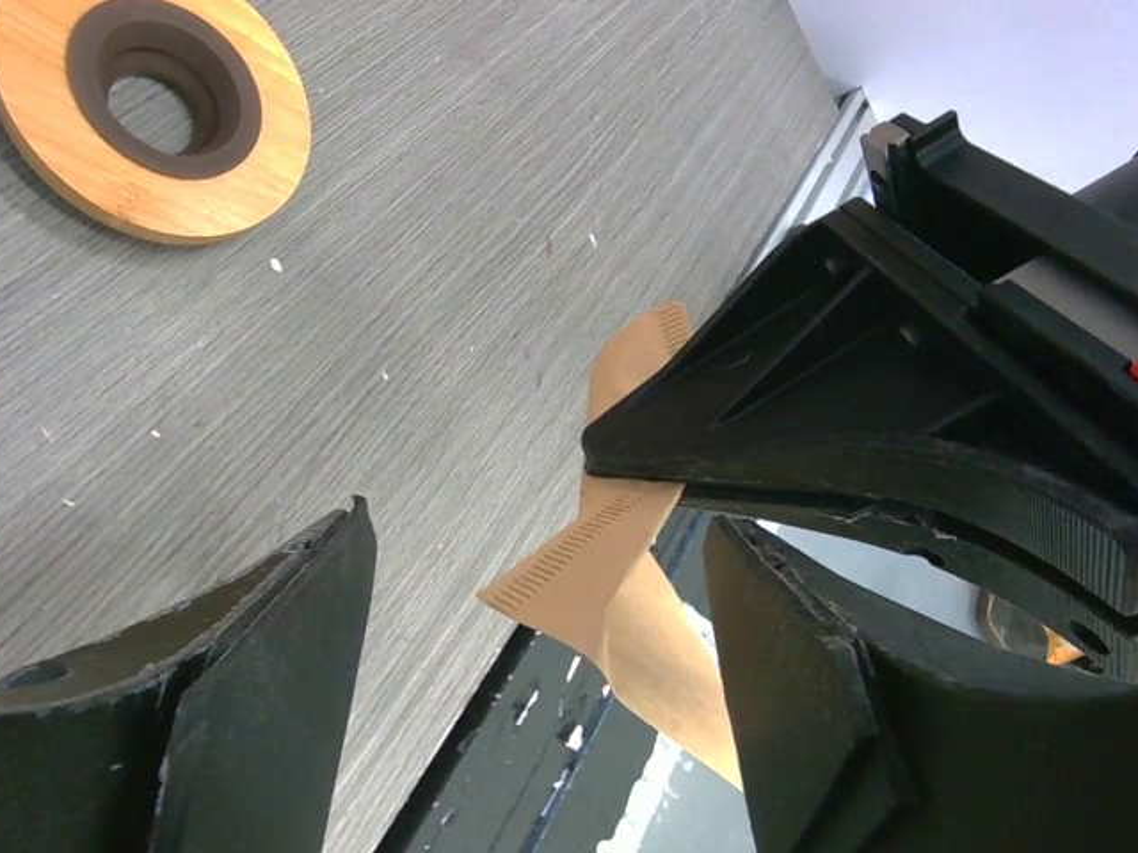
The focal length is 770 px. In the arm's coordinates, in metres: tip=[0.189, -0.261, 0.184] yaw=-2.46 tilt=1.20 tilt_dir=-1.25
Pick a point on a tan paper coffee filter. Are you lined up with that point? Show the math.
Tan paper coffee filter: at (587, 590)
Going straight down, the gripper lands at: (224, 546)
Offset right in the image: about 0.014 m
Offset up in the image: about -0.013 m
Image right, in the arm's axes = (cos(yaw), sin(yaw)) = (cos(-2.46), sin(-2.46)) = (-0.777, -0.630)
Image up, in the arm's axes = (-sin(yaw), cos(yaw)) = (0.630, -0.777)
Move = offset right * image right + offset up * image up = 0.014 * (-0.777, -0.630) + (-0.013) * (0.630, -0.777) = (-0.019, 0.001) m
Goal = tip + move = (0.189, -0.261) + (-0.019, 0.001) = (0.170, -0.260) m
Distance to move = sqrt((-0.019)^2 + 0.001^2) = 0.019 m
Lined up (within 0.02 m)? 0.019 < 0.02, so yes
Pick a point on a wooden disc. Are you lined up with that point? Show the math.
Wooden disc: at (189, 203)
Going straight down, the gripper lands at: (224, 546)
Offset right in the image: about -0.030 m
Offset up in the image: about 0.113 m
Image right, in the arm's axes = (cos(yaw), sin(yaw)) = (cos(-2.46), sin(-2.46)) = (-0.777, -0.630)
Image up, in the arm's axes = (-sin(yaw), cos(yaw)) = (0.630, -0.777)
Move = offset right * image right + offset up * image up = -0.030 * (-0.777, -0.630) + 0.113 * (0.630, -0.777) = (0.095, -0.069) m
Goal = tip + move = (0.189, -0.261) + (0.095, -0.069) = (0.284, -0.330) m
Distance to move = sqrt(0.095^2 + (-0.069)^2) = 0.117 m
Lined up (within 0.02 m)? 0.117 >= 0.02, so no
